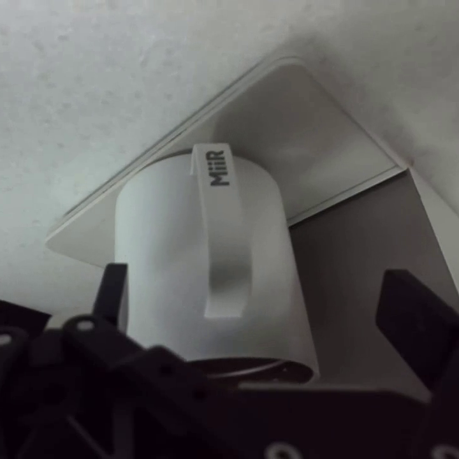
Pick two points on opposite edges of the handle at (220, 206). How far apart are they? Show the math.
True size: about 6.6 cm
Opposite edges: (214, 144), (231, 317)
Apparent size = sqrt((231 - 214)^2 + (317 - 144)^2) = 174 px
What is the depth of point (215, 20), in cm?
18.4
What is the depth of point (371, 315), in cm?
22.0
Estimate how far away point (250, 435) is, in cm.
7.3
